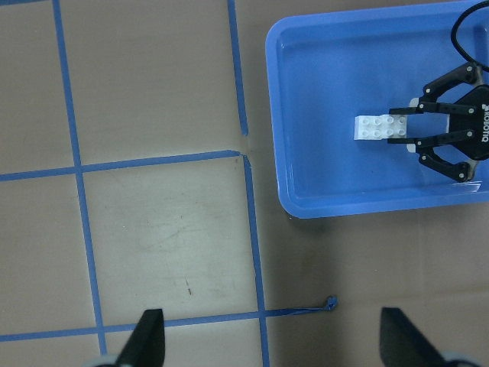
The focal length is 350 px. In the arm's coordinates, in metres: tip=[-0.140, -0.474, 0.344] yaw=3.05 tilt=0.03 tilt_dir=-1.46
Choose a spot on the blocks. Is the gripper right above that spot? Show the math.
Blocks: at (382, 127)
Spot straight below the gripper: (256, 206)
Offset right in the image: about 0.171 m
Offset up in the image: about 0.109 m
Image right, in the arm's axes = (cos(yaw), sin(yaw)) = (cos(3.05), sin(3.05)) = (-0.996, 0.091)
Image up, in the arm's axes = (-sin(yaw), cos(yaw)) = (-0.091, -0.996)
Move = offset right * image right + offset up * image up = 0.171 * (-0.996, 0.091) + 0.109 * (-0.091, -0.996) = (-0.180, -0.093) m
New position = tip + move = (-0.140, -0.474) + (-0.180, -0.093) = (-0.320, -0.567) m
Distance to move = sqrt((-0.180)^2 + (-0.093)^2) = 0.203 m
Lined up (within 0.02 m)? 0.203 >= 0.02, so no
